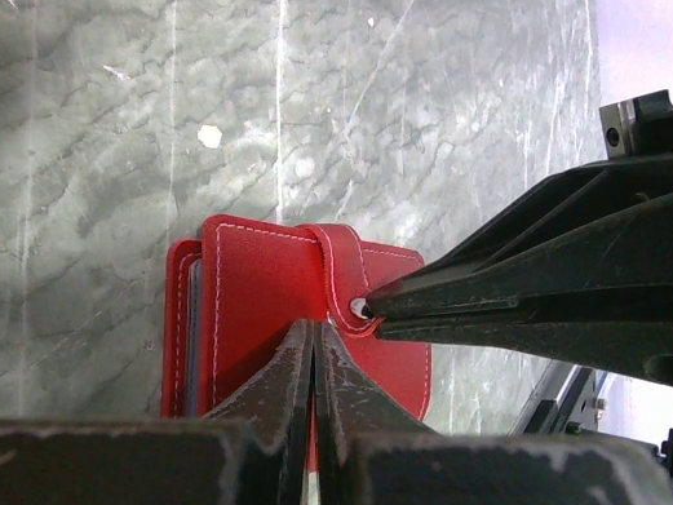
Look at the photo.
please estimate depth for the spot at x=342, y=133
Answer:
The image puts the spot at x=342, y=133 at a depth of 19.2 cm.
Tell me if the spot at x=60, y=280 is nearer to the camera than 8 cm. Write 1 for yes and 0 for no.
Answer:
0
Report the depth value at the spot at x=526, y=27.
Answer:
Seen from the camera, the spot at x=526, y=27 lies at a depth of 34.0 cm.
